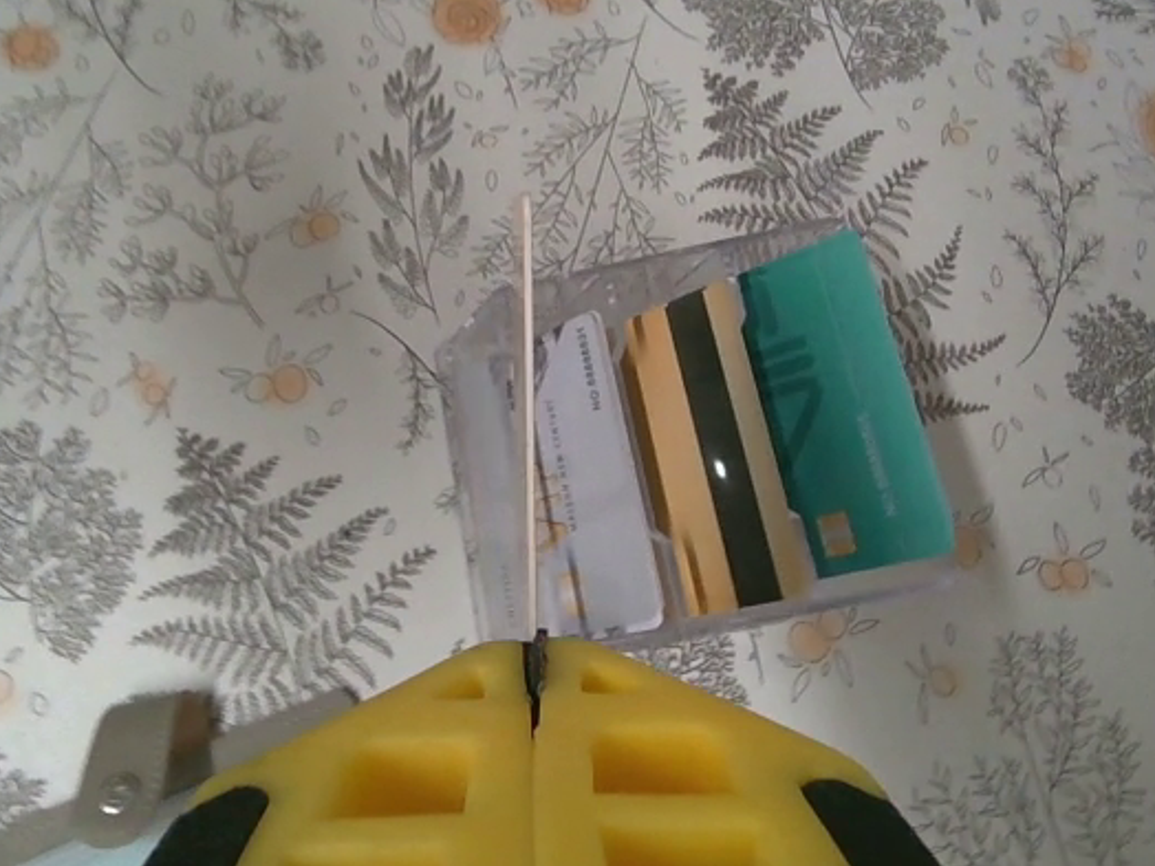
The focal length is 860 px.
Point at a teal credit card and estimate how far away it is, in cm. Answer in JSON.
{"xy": [869, 501], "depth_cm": 22.1}
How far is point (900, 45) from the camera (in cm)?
33.8
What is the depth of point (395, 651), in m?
0.26
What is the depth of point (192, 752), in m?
0.24
